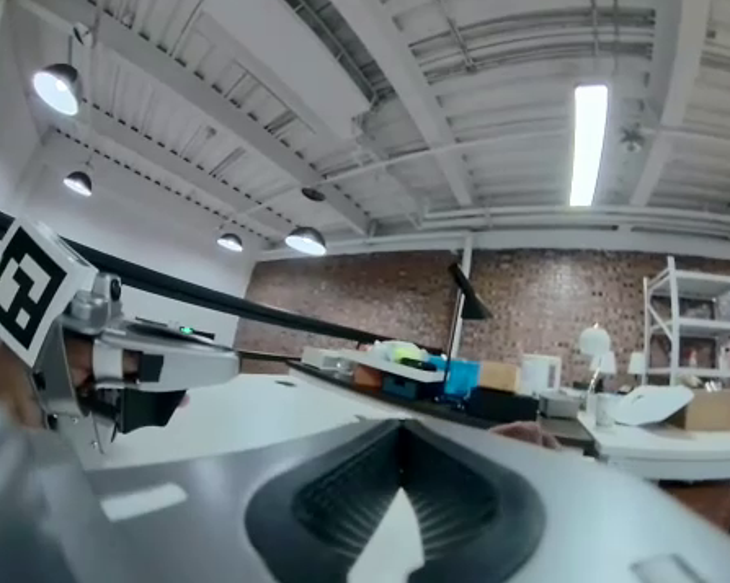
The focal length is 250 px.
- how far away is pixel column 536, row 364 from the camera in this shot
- 98cm.
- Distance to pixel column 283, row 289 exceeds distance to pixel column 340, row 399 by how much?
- 477cm.
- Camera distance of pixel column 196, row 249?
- 517cm.
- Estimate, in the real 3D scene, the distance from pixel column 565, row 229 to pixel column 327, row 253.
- 395cm.
